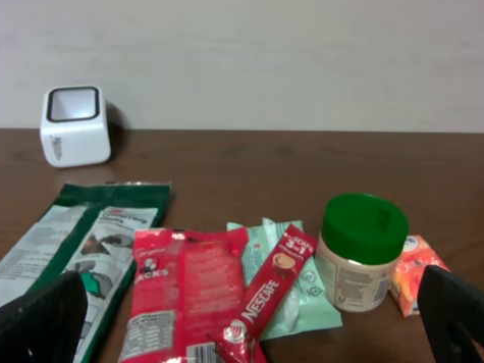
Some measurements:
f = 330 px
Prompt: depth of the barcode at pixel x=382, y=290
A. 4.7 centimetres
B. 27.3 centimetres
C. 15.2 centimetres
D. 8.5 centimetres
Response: B

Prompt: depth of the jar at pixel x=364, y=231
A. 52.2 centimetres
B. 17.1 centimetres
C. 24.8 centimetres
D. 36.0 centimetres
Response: C

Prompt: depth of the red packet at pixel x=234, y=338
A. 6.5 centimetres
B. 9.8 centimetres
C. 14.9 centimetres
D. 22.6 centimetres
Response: D

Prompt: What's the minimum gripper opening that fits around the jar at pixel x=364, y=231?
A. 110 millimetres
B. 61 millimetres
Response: B

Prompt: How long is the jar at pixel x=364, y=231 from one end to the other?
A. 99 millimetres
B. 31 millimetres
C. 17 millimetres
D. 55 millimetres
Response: A

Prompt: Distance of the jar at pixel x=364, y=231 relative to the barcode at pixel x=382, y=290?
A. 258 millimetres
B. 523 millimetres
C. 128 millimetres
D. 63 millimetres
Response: D

